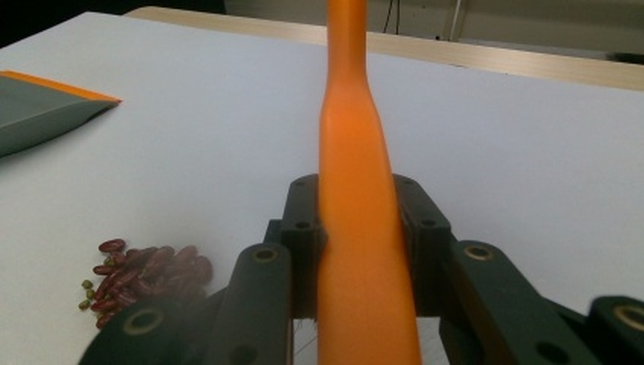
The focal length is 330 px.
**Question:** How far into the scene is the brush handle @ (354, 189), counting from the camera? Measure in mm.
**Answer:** 89 millimetres

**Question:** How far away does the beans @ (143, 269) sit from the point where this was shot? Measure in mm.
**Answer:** 184 millimetres

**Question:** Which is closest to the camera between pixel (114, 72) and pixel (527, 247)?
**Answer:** pixel (527, 247)

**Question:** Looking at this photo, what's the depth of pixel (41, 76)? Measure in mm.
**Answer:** 362 millimetres

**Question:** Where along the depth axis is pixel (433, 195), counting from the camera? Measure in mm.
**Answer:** 211 millimetres

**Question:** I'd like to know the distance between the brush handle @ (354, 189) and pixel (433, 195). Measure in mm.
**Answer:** 137 millimetres

